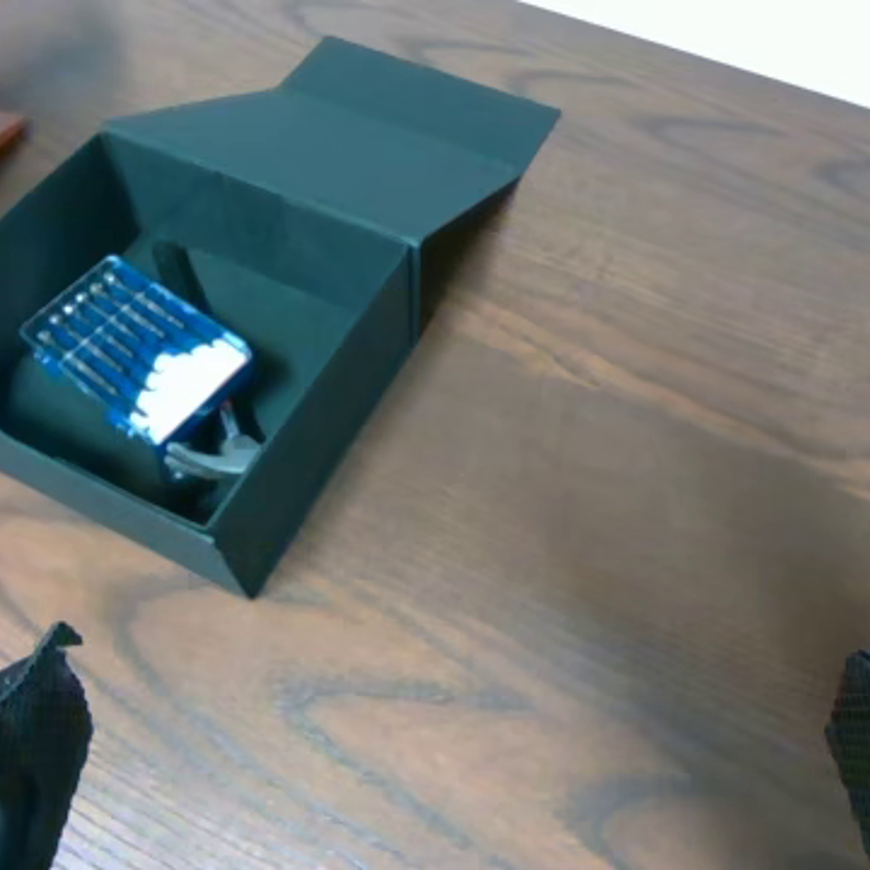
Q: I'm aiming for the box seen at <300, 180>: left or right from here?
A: left
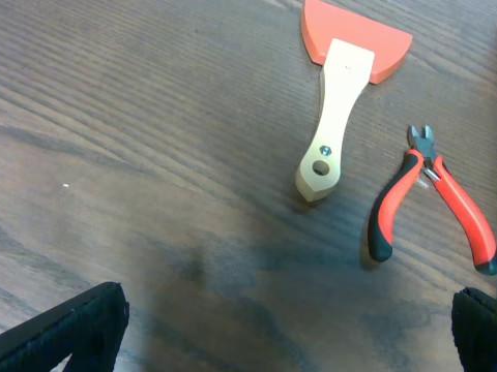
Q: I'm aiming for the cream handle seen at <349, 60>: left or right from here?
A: right
